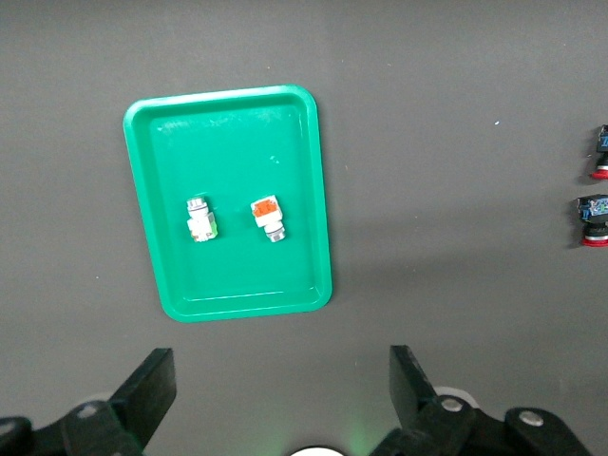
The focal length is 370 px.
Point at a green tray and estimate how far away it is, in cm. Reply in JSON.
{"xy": [235, 147], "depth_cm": 53.1}
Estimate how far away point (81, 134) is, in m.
0.522
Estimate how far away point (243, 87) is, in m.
0.511
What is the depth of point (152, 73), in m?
0.504
